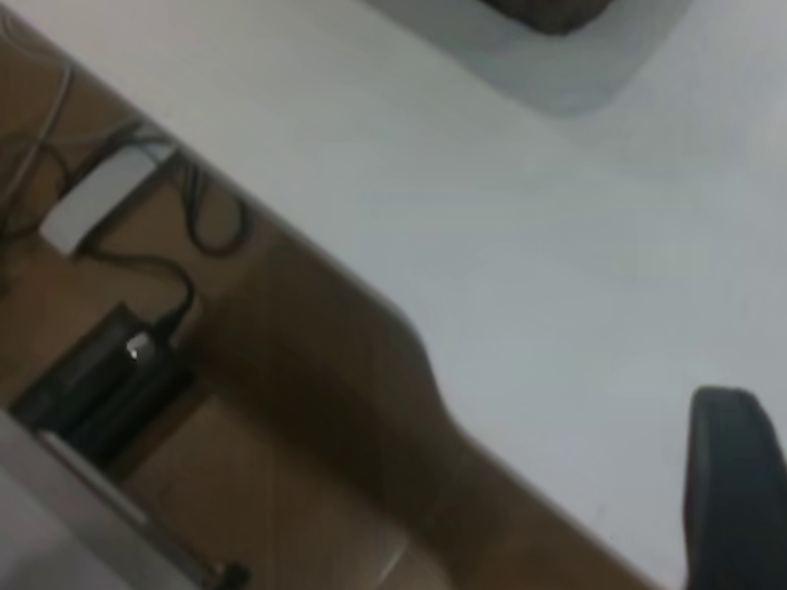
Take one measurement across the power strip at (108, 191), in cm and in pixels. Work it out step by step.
True size ≈ 7.1 cm
Opposite edges: (91, 172), (123, 209)
Apparent size = √((123 − 91)² + (209 − 172)²) = 49 px
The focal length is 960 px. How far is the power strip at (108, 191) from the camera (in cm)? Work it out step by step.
Distance = focal length × true size / apparent size = 960 × 7.1 / 49 = 139.1 cm
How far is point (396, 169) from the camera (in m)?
0.463
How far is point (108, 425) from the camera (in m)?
1.215
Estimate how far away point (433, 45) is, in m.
0.492
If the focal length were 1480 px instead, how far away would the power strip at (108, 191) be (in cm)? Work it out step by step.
Distance = focal length × true size / apparent size = 1480 × 7.1 / 49 = 214.4 cm
